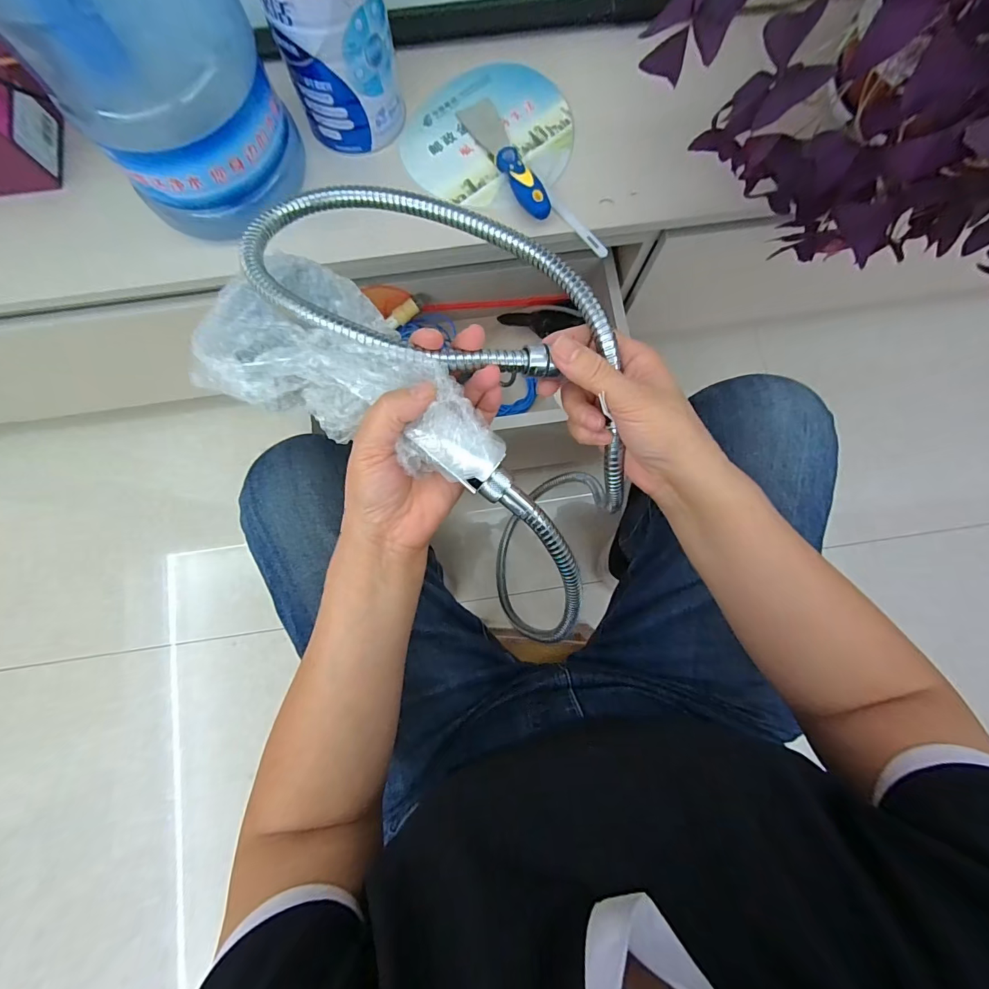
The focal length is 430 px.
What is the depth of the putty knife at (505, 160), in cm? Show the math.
Edges: (471, 105), (543, 220)
Real size across the line of sight: about 17.1 cm
Size in the image = sqrt((543 - 471)^2 + (220 - 105)^2) = 136 px
Depth = focal length * real size / size in the image = 430 * 17.1 / 136 = 54.1 cm
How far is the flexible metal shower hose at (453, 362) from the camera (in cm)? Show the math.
Edges: (261, 214), (575, 622)
Real size across the line of sight: about 35.3 cm
Size in the image = sqrt((575 - 261)^2 + (622 - 214)^2) = 515 px
Depth = focal length * real size / size in the image = 430 * 35.3 / 515 = 29.5 cm
